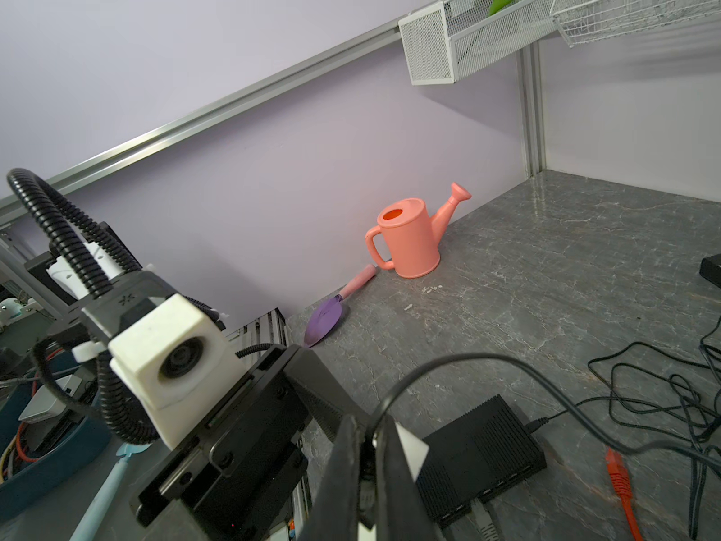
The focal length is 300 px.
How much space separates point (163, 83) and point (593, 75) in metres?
0.765

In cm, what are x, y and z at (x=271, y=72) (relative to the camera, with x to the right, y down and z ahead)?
(-15.5, -32.1, 51.8)

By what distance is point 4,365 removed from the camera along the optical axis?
0.893m

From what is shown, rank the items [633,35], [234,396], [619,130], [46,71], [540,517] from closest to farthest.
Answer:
[234,396], [540,517], [46,71], [633,35], [619,130]

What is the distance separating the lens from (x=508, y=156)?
73.7 cm

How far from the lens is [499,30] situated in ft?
1.515

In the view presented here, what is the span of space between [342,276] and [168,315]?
0.599 meters

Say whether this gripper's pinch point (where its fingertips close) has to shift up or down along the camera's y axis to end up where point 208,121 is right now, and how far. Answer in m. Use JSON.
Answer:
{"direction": "up", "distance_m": 0.277}

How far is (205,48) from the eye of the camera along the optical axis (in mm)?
479

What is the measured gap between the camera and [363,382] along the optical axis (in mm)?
457

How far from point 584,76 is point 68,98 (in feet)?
2.931

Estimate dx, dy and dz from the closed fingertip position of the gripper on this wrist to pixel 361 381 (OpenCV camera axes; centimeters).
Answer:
(0.2, 10.7, 36.5)

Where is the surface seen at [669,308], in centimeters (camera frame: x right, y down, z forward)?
(37.3, 4.3, 36.2)

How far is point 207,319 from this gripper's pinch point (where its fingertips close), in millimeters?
79

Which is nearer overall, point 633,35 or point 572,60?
point 633,35

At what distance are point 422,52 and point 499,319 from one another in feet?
1.410

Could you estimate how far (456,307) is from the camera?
49.7cm

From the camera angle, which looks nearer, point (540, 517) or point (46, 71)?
point (540, 517)

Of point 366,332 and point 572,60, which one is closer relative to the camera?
point 366,332

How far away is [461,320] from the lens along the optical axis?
47.5 cm

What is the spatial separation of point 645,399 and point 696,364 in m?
0.063

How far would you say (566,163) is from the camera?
69.0cm

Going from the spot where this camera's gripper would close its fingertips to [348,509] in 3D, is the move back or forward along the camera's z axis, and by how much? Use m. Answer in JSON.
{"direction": "back", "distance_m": 0.033}

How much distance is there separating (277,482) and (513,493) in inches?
9.34

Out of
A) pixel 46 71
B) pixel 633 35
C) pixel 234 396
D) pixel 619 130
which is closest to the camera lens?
pixel 234 396

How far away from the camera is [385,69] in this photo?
0.572 metres

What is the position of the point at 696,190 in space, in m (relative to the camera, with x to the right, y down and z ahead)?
(0.555, -0.123, 0.489)
